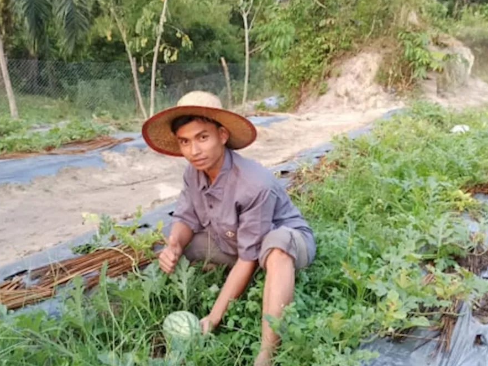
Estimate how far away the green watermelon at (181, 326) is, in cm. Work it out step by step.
Edges: (162, 326), (200, 326)
Actual size ≈ 14.3 cm
Size in the image = 200 − 162 = 38 px
Focal length ≈ 480 px
Depth = focal length × actual size ÷ size in the image = 480 × 14.3 ÷ 38 = 180.6 cm
